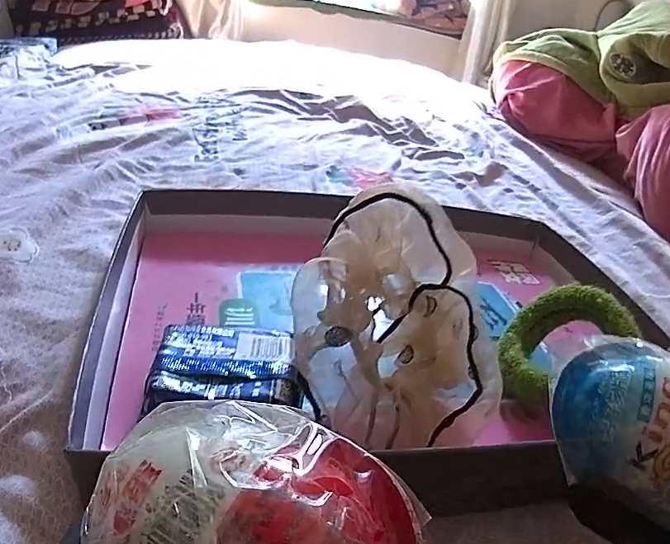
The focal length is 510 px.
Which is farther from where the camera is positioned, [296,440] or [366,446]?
[366,446]

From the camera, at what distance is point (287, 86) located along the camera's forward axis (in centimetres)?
78.5

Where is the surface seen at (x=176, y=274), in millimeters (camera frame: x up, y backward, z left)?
(0, -280, 89)

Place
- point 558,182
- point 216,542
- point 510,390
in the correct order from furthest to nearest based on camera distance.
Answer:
point 558,182, point 510,390, point 216,542

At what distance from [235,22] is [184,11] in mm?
294

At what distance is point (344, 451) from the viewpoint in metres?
0.086

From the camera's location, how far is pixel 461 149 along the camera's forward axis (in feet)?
2.215

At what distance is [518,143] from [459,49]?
2.514 m

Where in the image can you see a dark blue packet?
(227, 372)

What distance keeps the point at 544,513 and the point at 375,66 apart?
1267mm

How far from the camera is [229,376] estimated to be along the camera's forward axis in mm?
166

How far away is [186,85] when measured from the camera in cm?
72.1

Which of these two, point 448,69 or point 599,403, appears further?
point 448,69

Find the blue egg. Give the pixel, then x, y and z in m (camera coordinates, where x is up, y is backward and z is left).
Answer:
[648, 422], at (-0.033, -0.112, -0.085)

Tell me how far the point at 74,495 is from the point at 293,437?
10.8 cm

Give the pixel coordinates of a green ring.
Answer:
(570, 343)

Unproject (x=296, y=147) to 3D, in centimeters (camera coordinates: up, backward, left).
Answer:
(13.2, -52.8, 3.7)

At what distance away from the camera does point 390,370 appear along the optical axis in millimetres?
188

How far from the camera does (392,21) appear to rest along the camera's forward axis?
9.061ft

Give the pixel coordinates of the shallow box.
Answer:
(120, 286)

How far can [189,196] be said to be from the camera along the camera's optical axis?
0.325 m

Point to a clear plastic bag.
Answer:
(396,335)
